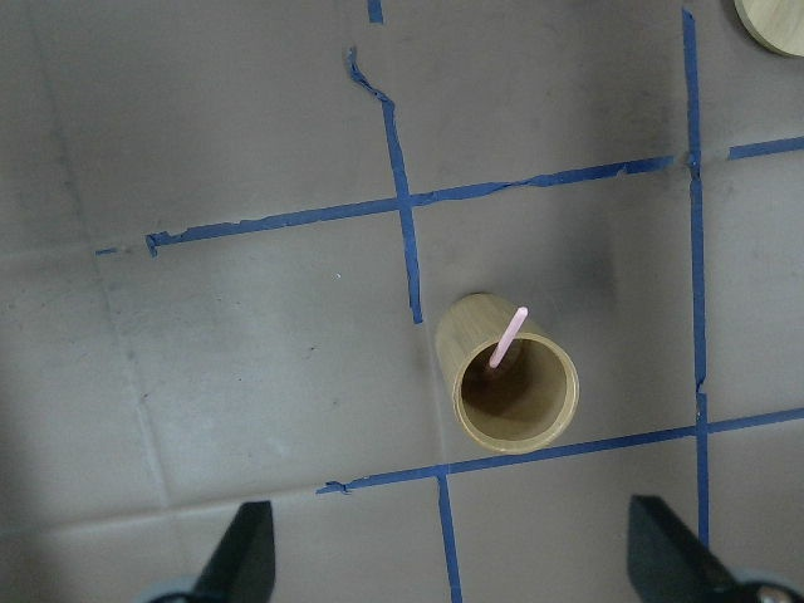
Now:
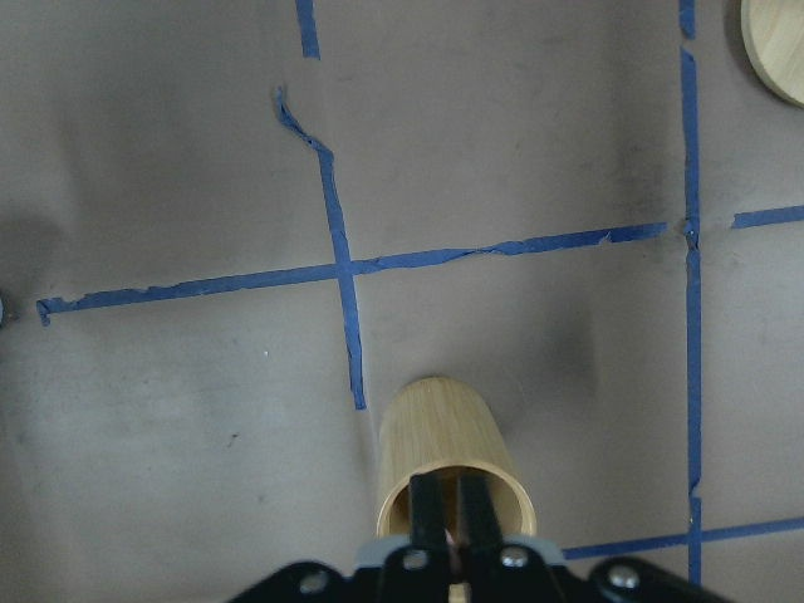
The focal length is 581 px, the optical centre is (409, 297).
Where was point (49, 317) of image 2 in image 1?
[157, 248]
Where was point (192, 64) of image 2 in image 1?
[277, 30]
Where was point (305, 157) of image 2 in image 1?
[371, 107]
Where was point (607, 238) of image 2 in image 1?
[623, 170]
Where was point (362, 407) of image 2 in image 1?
[419, 321]
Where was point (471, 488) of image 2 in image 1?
on the gripper
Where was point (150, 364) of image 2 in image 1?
[241, 288]
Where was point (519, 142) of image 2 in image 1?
[549, 90]
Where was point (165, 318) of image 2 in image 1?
[254, 248]
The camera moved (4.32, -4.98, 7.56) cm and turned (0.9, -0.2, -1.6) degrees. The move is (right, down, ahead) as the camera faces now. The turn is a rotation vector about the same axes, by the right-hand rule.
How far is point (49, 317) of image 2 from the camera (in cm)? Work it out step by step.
In image 1: (157, 248)
Lens distortion: small
With the camera's turn undone = (157, 248) rotated by (-0.9, 0.2, 1.6) degrees = (161, 250)
Parallax in x = 161 - 49 = 112 px
Pixels from centre = 161 - 409 = -248 px
Depth = (focal length * move right - pixels from centre * move ahead) / parallax = (581 * 4.32 - (-248) * 7.56) / 112 = (2509.92 - (-1874.88)) / 112 = 4384.8 / 112 = 39.1 cm
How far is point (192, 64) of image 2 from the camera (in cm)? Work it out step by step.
In image 1: (277, 30)
Lens distortion: small
With the camera's turn undone = (277, 30) rotated by (-0.9, 0.2, 1.6) degrees = (287, 38)
Parallax in x = 287 - 192 = 95 px
Pixels from centre = 287 - 409 = -122 px
Depth = (focal length * move right - pixels from centre * move ahead) / parallax = (581 * 4.32 - (-122) * 7.56) / 95 = (2509.92 - (-922.32)) / 95 = 3432.24 / 95 = 36.1 cm
